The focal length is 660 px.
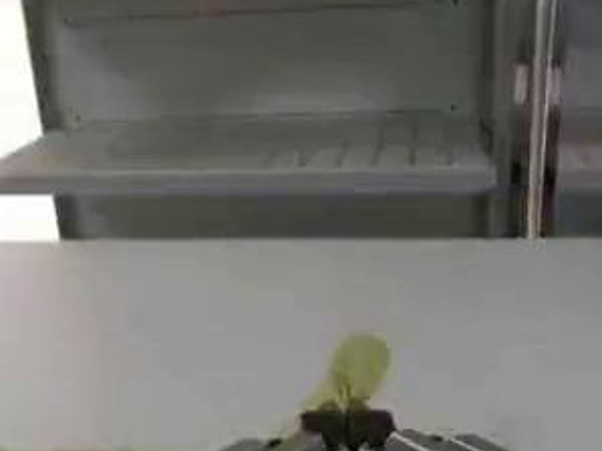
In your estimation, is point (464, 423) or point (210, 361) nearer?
point (464, 423)

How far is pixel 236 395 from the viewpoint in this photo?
35.1 cm

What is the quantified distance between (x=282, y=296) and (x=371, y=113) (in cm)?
94.2

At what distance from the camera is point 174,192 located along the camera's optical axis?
1.069 metres

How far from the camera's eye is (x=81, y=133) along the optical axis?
4.548ft

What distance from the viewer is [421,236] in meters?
1.382

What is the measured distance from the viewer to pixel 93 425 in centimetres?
33.5

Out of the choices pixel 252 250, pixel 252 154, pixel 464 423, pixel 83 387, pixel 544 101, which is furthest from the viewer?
pixel 252 154

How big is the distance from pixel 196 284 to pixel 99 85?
105.9cm

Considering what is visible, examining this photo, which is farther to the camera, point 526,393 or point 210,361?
point 210,361

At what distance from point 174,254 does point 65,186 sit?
62.5 centimetres

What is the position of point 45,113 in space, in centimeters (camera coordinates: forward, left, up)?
(144.1, 54.4, 23.5)

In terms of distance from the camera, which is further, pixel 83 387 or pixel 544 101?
pixel 544 101

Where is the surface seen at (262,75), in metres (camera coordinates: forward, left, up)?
(1.364, 0.076, 0.301)

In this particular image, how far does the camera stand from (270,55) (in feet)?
4.421

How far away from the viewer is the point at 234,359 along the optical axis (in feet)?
1.268

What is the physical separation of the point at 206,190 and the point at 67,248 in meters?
0.496

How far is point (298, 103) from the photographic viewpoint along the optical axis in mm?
1370

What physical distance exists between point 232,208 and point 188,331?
1.011m

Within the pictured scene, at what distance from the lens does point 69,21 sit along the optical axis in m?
1.398

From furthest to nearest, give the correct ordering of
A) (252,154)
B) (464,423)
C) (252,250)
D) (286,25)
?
(286,25) > (252,154) > (252,250) > (464,423)

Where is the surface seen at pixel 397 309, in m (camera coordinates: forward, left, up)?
(0.428, -0.064, -0.055)

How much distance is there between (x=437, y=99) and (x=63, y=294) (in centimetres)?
98.9
